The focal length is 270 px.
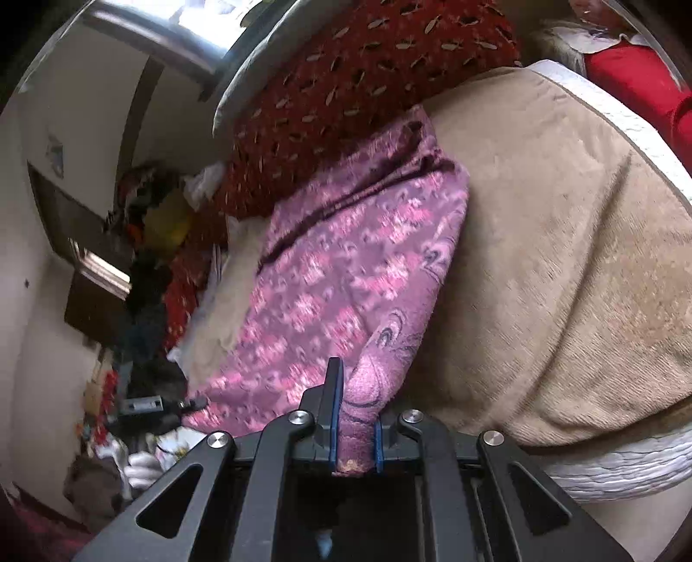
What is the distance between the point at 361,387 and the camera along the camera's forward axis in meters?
0.093

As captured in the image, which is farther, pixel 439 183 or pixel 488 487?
pixel 439 183

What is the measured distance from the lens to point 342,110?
0.510m

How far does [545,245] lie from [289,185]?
71.3cm

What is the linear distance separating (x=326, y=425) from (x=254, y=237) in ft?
2.374

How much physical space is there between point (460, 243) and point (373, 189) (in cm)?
18.9

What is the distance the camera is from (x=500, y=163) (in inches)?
9.04

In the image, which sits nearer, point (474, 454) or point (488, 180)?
point (474, 454)

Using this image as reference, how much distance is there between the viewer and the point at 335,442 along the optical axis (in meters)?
0.072

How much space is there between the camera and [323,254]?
396 mm

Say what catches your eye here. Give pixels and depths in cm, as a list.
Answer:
- blanket [562, 260]: 14.8 cm
- red patterned pillow [346, 87]: 45.7 cm
- cloth [346, 268]: 33.7 cm

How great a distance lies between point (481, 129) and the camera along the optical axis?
26.9 cm

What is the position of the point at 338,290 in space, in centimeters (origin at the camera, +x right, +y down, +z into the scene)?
(-1.3, -0.6, 32.9)

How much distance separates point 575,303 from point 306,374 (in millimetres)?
261

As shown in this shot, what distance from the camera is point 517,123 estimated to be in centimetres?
22.9

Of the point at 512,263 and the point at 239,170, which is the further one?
the point at 239,170

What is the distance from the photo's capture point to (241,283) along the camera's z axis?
0.598 metres

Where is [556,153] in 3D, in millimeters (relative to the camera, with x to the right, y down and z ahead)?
(208, -142, 177)
